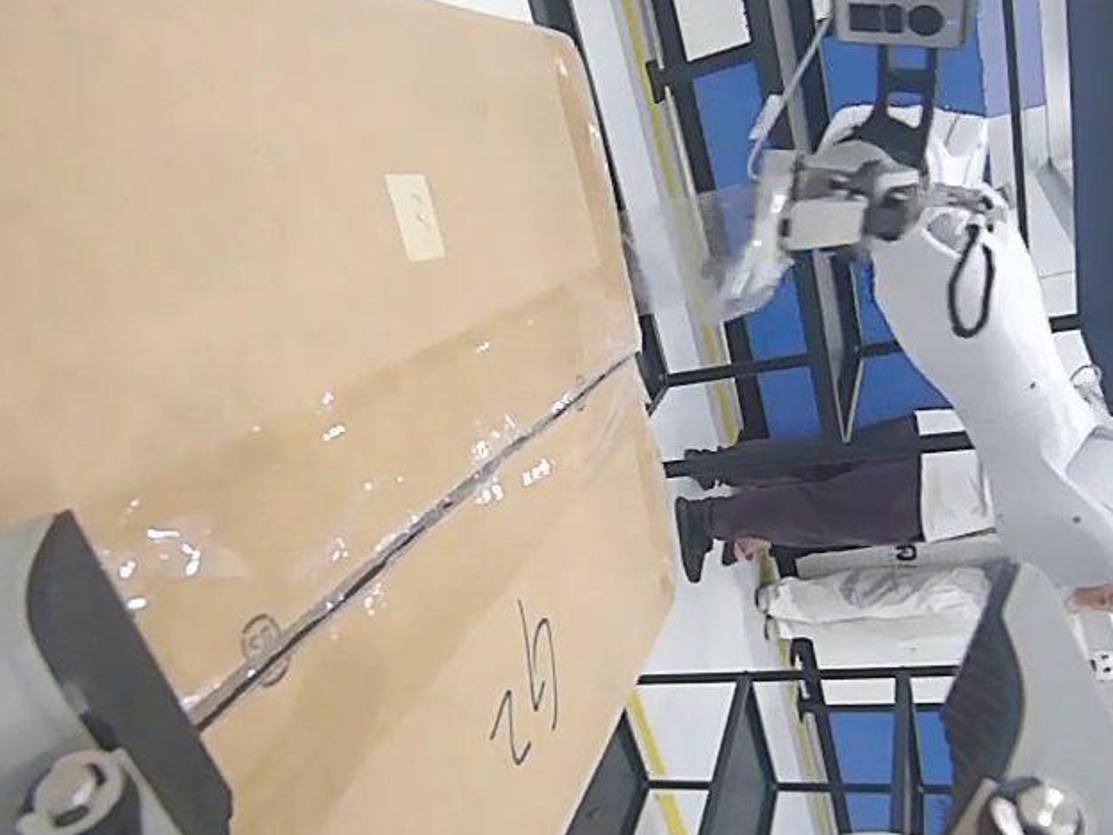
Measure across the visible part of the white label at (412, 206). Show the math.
Actual size: about 2.0 cm
Edges: (404, 175), (428, 259)
Apparent size = sqrt((428 - 404)^2 + (259 - 175)^2) = 87 px
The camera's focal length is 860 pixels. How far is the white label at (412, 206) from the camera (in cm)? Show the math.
Depth = focal length * actual size / apparent size = 860 * 2.0 / 87 = 19.8 cm
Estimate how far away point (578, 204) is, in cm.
30.0
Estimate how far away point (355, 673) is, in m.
0.172
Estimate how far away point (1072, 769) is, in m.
0.089
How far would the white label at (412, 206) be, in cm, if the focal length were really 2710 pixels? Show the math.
Depth = focal length * actual size / apparent size = 2710 * 2.0 / 87 = 62.3 cm
